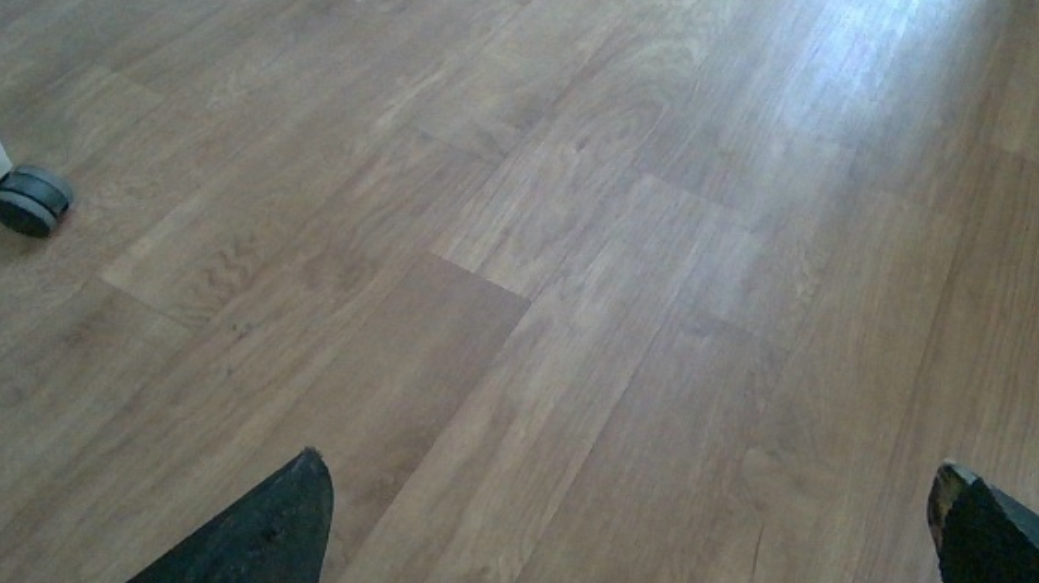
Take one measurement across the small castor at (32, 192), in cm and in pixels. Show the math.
Actual size: about 5.6 cm
Opposite edges: (14, 228), (43, 171)
Size in the image = sqrt((43 - 14)^2 + (228 - 171)^2) = 64 px
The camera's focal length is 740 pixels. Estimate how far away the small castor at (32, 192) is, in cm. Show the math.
Distance from the camera = focal length * actual size / size in the image = 740 * 5.6 / 64 = 64.8 cm
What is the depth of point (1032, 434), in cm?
61.7
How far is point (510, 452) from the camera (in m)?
0.575
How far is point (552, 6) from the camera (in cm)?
89.5
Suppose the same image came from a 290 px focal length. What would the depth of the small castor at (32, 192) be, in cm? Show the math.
Distance from the camera = focal length * actual size / size in the image = 290 * 5.6 / 64 = 25.4 cm
